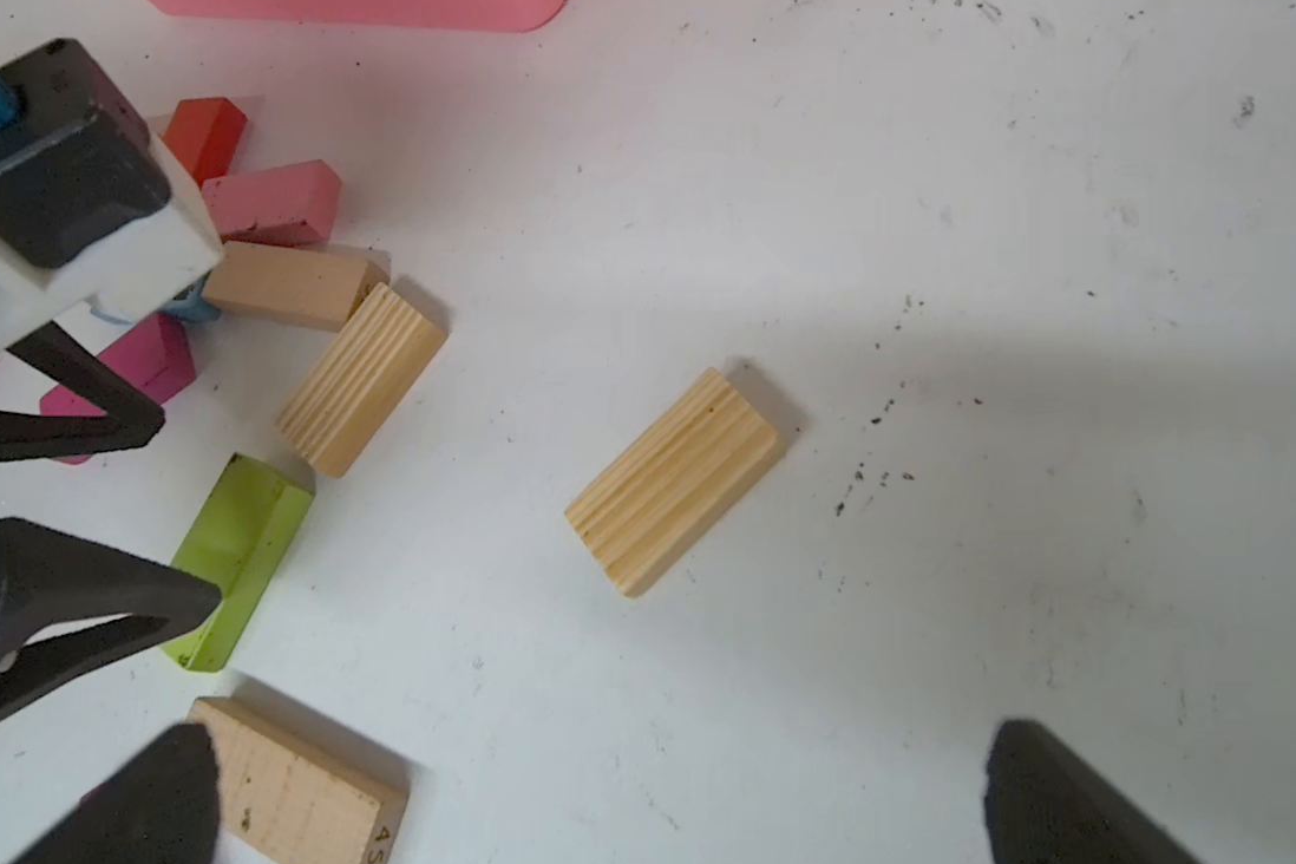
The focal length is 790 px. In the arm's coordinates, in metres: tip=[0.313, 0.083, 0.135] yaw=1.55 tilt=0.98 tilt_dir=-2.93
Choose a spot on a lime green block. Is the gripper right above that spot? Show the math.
Lime green block: at (242, 556)
Where the gripper would land: (748, 775)
Error right in the image ≈ -0.161 m
Error up in the image ≈ 0.058 m
Image right, in the arm's axes = (cos(yaw), sin(yaw)) = (cos(1.55), sin(1.55)) = (0.021, 1.000)
Image up, in the arm's axes = (-sin(yaw), cos(yaw)) = (-1.000, 0.021)
Move = error right * image right + error up * image up = -0.161 * (0.021, 1.000) + 0.058 * (-1.000, 0.021) = (-0.061, -0.160) m
Goal = tip + move = (0.313, 0.083) + (-0.061, -0.160) = (0.252, -0.077) m
Distance to move = sqrt((-0.061)^2 + (-0.160)^2) = 0.171 m
Lined up (within 0.02 m)? 0.171 >= 0.02, so no
